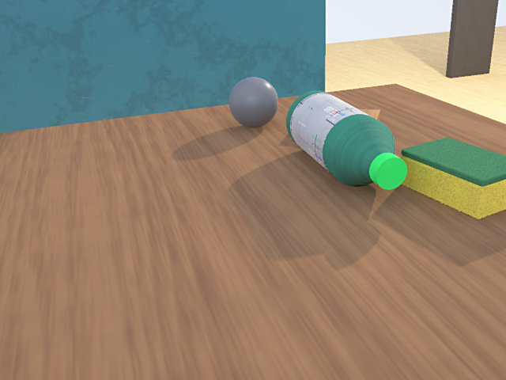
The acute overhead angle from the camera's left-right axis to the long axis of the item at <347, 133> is 74°.
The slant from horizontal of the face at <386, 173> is 90°.
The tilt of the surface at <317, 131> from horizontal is 64°.
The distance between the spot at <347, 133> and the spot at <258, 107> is 21.6 centimeters.
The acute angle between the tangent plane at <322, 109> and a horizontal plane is 29°.
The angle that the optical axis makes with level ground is 24°.
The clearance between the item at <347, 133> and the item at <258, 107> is 8.0 centimeters.
